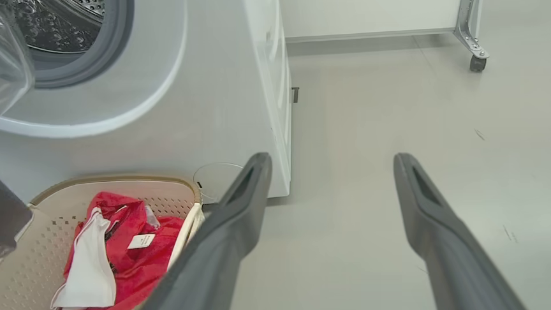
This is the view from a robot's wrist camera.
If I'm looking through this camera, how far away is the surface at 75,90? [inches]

18.9

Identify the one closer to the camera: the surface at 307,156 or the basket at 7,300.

basket at 7,300

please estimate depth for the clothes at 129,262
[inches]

19.1

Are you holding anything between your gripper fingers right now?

No, nothing is held.

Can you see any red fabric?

Yes, there is red fabric at the lower left.

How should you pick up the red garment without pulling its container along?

Pinch a loose fold and lift slowly.

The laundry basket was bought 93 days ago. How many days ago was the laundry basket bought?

The laundry basket was bought 93 days ago.

